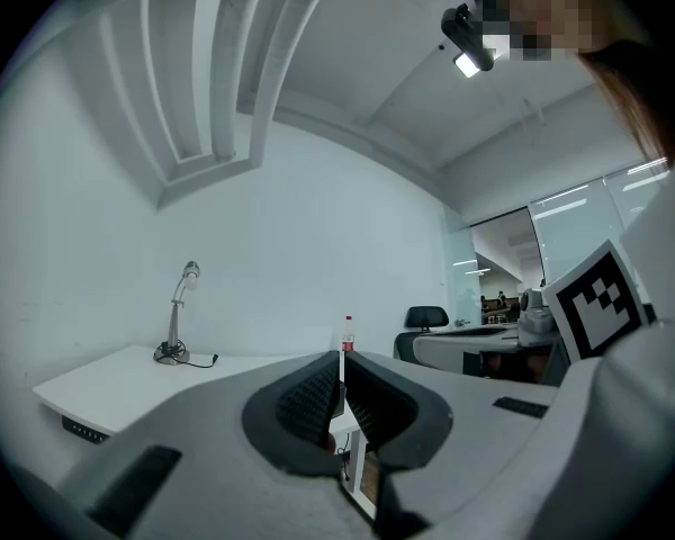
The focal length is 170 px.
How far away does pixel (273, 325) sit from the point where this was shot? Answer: 2.8 ft
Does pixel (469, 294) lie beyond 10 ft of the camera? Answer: no
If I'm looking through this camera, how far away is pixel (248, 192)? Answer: 3.0 ft
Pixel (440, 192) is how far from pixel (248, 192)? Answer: 9.0 ft
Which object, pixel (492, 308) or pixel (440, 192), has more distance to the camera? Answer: pixel (492, 308)
